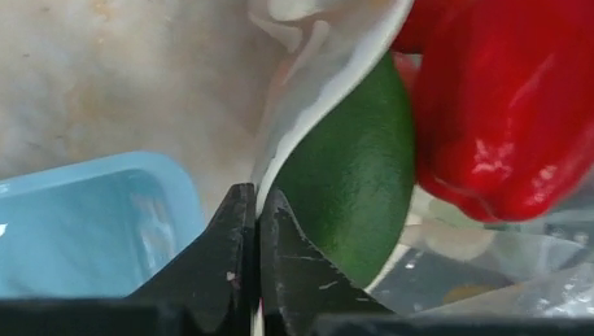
<question>Give the depth of the spot at pixel x=403, y=301 relative to the camera. (in cm) Tell me briefly.</question>
<answer>Looks like 32.8 cm.</answer>
<question>What's the 3D distance the spot at pixel x=171, y=299 to the spot at pixel x=9, y=24? (in cm) Tell me briefly.</question>
<answer>Estimated: 21.0 cm.</answer>
<question>What's the range from the camera to the spot at pixel x=9, y=24? (in cm) Tell me briefly.</question>
<answer>I'd estimate 23.7 cm.</answer>
